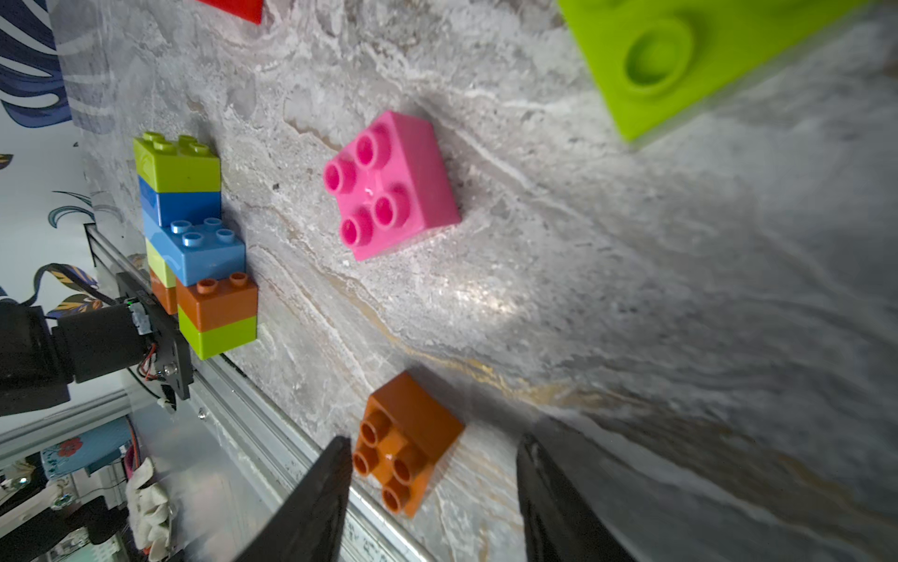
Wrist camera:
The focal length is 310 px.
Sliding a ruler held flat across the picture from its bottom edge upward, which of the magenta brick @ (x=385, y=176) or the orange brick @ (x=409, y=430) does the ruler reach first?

The orange brick

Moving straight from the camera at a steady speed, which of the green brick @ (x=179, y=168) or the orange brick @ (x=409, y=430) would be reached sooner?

The orange brick

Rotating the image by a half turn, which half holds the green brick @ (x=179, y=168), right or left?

Right

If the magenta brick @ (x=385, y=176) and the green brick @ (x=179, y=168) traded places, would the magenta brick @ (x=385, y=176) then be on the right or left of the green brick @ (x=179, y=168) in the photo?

Left

